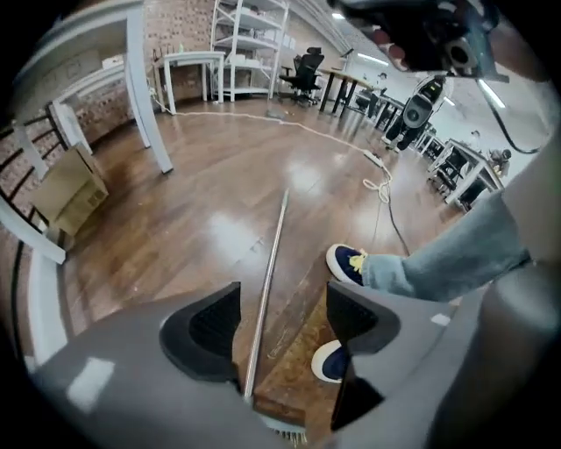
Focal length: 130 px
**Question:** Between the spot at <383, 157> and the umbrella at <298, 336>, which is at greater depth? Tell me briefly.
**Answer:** I can't spot any umbrella.

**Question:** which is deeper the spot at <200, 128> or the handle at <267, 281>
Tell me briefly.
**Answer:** Looks like the spot at <200, 128>.

